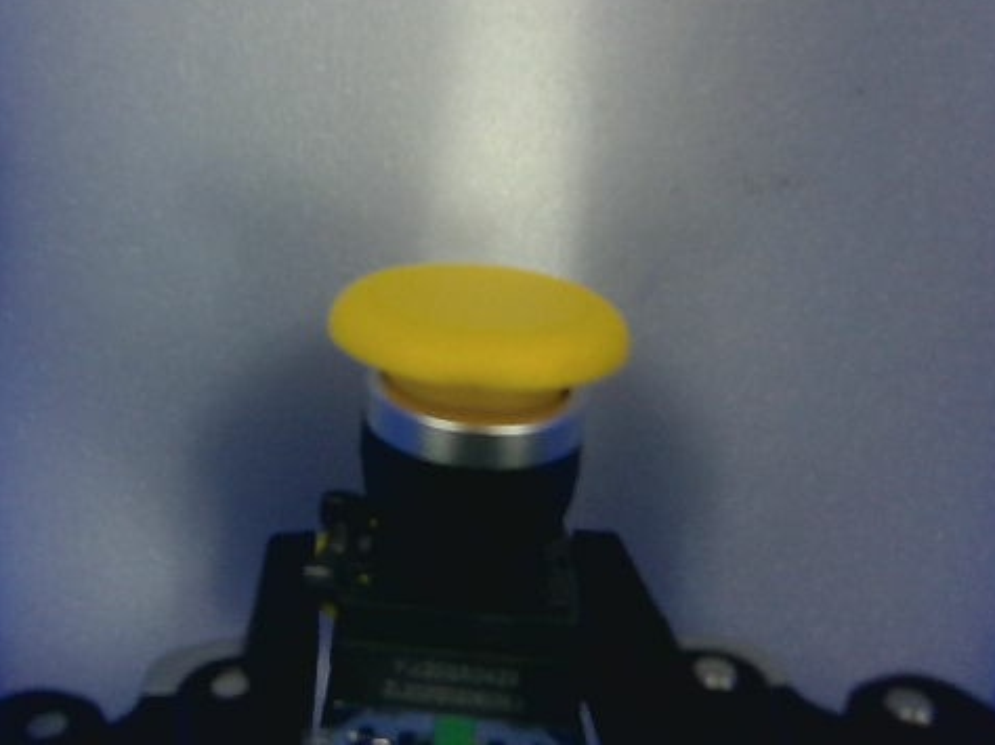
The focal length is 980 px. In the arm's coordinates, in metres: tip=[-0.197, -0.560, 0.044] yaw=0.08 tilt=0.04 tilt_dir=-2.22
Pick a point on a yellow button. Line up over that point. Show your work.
Yellow button: pixel (477, 336)
Where the gripper would land: (443, 592)
Offset right in the image ≈ 0.005 m
Offset up in the image ≈ 0.046 m
Image right, in the arm's axes = (cos(yaw), sin(yaw)) = (cos(0.08), sin(0.08)) = (0.997, 0.080)
Image up, in the arm's axes = (-sin(yaw), cos(yaw)) = (-0.080, 0.997)
Move = offset right × image right + offset up × image up = 0.005 × (0.997, 0.080) + 0.046 × (-0.080, 0.997) = (0.001, 0.046) m
Goal = tip + move = (-0.197, -0.560) + (0.001, 0.046) = (-0.196, -0.514) m
Length of the move = √(0.001² + 0.046²) = 0.046 m
Lined up before the move (within 0.02 m)? 0.046 ≥ 0.02, so no
